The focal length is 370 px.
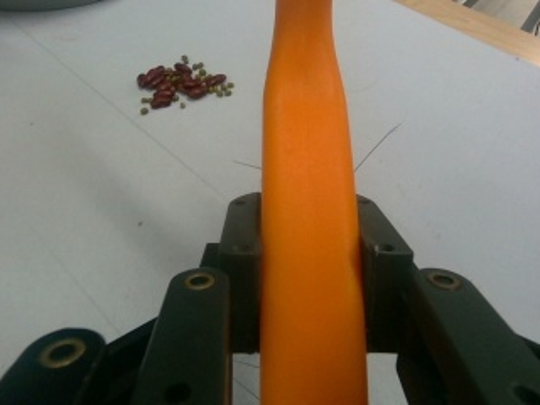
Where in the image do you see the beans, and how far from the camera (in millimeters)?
(181,81), 280 millimeters

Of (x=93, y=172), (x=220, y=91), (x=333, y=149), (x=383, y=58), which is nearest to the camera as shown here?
(x=333, y=149)

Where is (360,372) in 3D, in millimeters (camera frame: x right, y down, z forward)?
(18, 34, 74)

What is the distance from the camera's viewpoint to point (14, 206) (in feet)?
0.698

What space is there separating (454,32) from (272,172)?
355 mm

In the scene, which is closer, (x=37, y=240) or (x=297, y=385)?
(x=297, y=385)

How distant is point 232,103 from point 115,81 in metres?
0.093

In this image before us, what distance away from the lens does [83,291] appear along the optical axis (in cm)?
18.8

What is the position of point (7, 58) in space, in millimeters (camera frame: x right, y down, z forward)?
(-209, -115, 288)

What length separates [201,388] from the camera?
48 mm

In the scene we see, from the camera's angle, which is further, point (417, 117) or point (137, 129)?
point (417, 117)

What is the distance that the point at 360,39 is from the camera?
1.108ft

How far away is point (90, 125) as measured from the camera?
253 millimetres

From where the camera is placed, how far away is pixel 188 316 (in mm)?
61

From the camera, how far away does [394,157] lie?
25.7cm

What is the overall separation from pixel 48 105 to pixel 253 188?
16.4cm

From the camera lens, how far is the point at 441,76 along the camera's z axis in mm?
314
